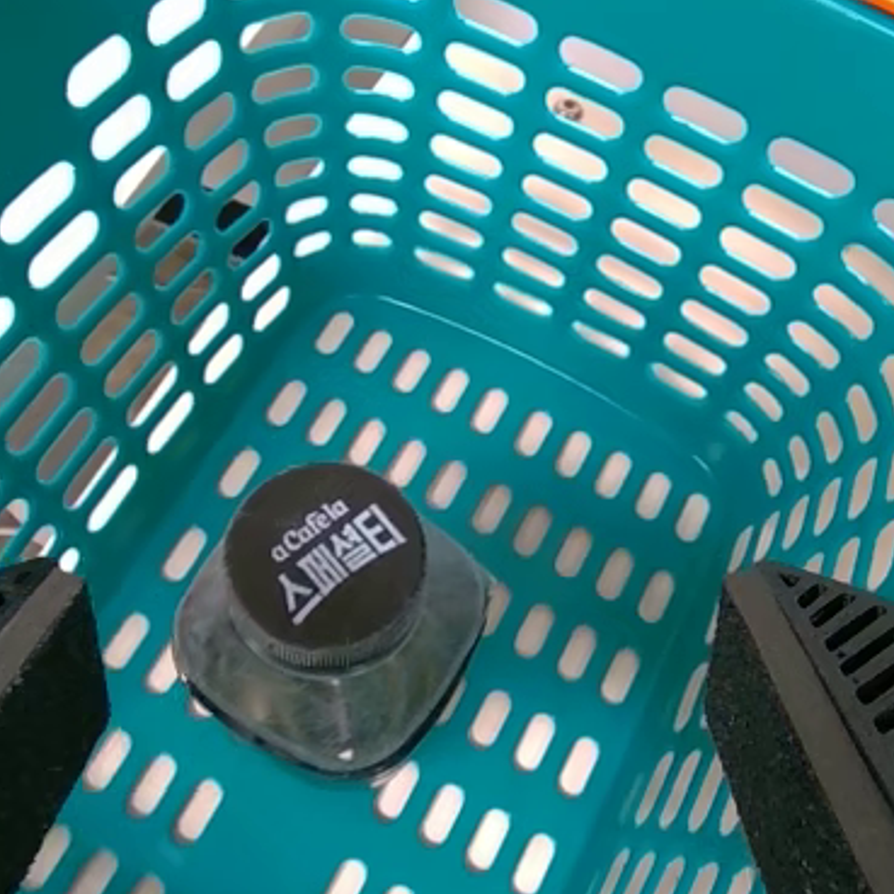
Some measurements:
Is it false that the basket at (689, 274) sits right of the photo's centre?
no
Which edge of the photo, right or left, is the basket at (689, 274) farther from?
left
